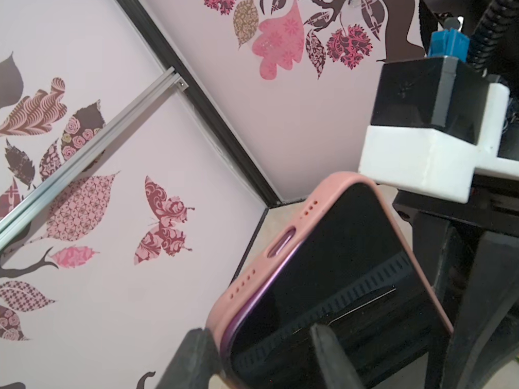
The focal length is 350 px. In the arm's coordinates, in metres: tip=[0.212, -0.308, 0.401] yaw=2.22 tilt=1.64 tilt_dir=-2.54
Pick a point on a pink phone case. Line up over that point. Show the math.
Pink phone case: at (235, 304)
Going straight down, the gripper lands at: (252, 352)
Error right in the image ≈ 0.000 m
Error up in the image ≈ 0.009 m
Image right, in the arm's axes = (cos(yaw), sin(yaw)) = (cos(2.22), sin(2.22)) = (-0.605, 0.797)
Image up, in the arm's axes = (-sin(yaw), cos(yaw)) = (-0.797, -0.605)
Move = error right * image right + error up * image up = 0.000 * (-0.605, 0.797) + 0.009 * (-0.797, -0.605) = (-0.007, -0.005) m
New position = tip + move = (0.212, -0.308) + (-0.007, -0.005) = (0.205, -0.313) m
Length of the move = sqrt((-0.007)^2 + (-0.005)^2) = 0.009 m
Already lined up (within 0.02 m)? 0.009 < 0.02, so yes
